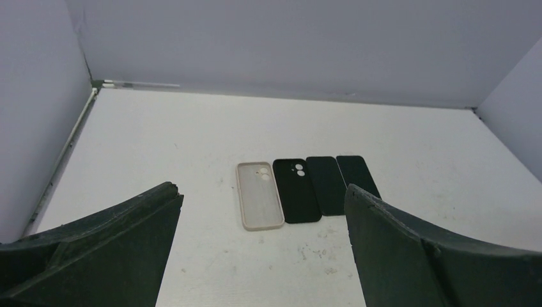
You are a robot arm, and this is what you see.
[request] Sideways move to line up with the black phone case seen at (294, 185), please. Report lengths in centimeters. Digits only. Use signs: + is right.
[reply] +5.3
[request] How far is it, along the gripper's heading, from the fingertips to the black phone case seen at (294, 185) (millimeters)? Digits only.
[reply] 233
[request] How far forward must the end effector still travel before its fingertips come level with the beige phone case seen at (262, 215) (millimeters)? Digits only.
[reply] 158
